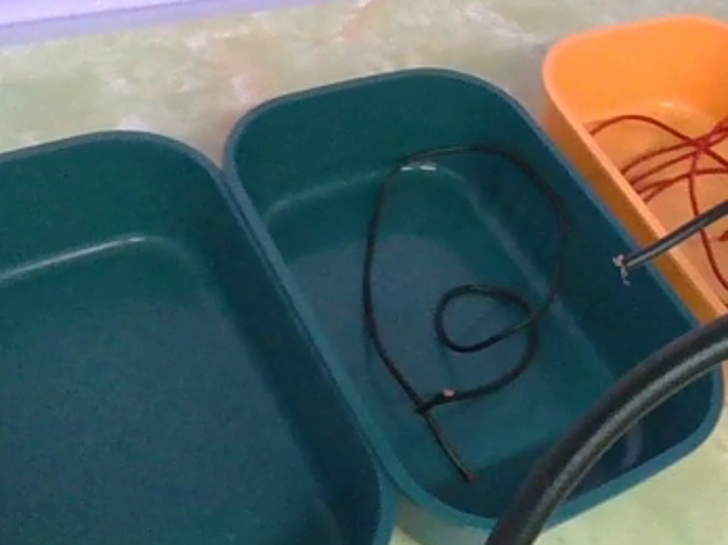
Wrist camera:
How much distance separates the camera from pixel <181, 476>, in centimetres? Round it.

36 cm

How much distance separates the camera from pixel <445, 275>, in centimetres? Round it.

44 cm

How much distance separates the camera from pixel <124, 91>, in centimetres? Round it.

51 cm

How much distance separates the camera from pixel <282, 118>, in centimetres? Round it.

42 cm

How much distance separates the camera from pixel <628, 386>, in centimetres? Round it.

6 cm

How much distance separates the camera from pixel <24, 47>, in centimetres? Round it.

52 cm

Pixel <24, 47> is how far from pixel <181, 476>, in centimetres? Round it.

30 cm

